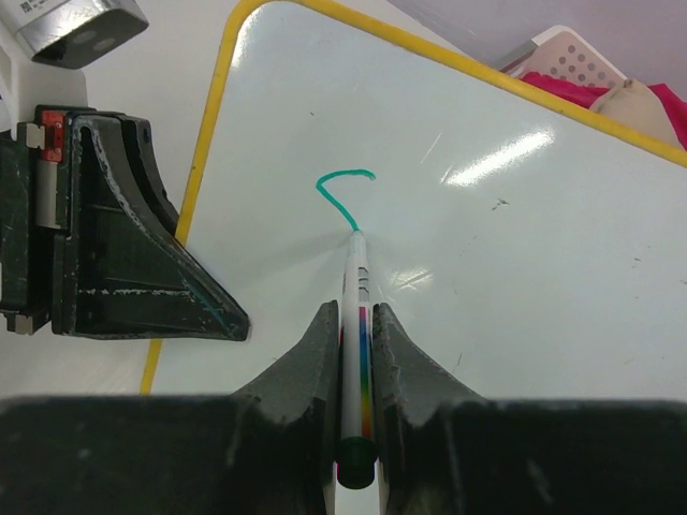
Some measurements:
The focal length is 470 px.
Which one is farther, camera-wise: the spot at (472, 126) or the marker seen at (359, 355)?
The spot at (472, 126).
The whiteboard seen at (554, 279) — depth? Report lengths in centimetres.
About 20.0 cm.
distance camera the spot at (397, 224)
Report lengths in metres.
About 0.204 m.
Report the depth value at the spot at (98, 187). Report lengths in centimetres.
About 20.2 cm.
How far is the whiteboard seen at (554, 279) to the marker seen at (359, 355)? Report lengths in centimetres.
About 12.4 cm.
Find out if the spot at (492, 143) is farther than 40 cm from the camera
Nope.
